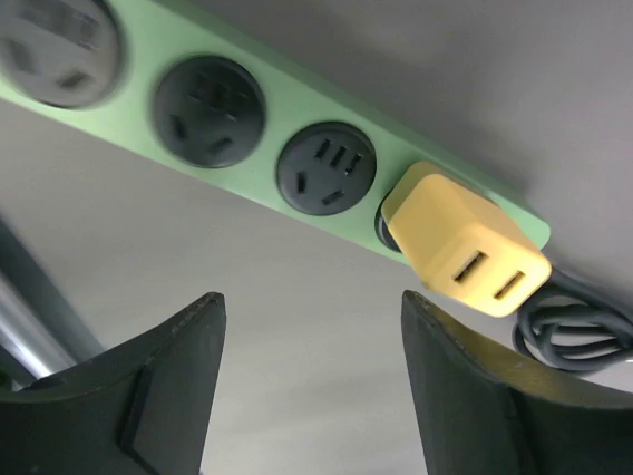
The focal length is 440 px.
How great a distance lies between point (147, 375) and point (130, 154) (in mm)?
125

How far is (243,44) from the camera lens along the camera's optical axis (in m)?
0.14

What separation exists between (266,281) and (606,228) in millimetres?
192

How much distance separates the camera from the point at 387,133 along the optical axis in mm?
157

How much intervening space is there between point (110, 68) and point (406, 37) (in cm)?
10.6

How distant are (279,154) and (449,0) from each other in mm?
85

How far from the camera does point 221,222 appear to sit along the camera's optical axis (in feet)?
0.68

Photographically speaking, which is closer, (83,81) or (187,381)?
(187,381)

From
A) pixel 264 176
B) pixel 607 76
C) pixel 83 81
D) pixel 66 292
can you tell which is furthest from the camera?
pixel 66 292

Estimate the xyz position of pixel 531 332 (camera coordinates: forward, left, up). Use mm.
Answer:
(259, -128, -57)

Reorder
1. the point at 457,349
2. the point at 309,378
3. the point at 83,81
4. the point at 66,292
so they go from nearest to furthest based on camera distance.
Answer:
the point at 457,349
the point at 83,81
the point at 66,292
the point at 309,378

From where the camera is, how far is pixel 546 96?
18.9 centimetres

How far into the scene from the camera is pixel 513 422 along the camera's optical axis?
65 mm

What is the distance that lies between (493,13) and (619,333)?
0.698 ft

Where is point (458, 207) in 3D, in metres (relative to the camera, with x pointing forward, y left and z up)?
(0.139, -0.045, 0.009)

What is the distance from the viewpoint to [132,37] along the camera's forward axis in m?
0.12

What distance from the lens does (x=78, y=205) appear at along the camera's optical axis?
19.3 centimetres

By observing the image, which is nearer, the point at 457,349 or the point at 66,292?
the point at 457,349

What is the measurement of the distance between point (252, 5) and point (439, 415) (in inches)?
5.64

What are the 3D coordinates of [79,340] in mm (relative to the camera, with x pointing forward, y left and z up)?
(250, 139, -61)

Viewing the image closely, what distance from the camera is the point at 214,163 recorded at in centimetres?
15.1

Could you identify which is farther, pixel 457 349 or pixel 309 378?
pixel 309 378

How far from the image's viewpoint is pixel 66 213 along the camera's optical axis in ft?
0.64
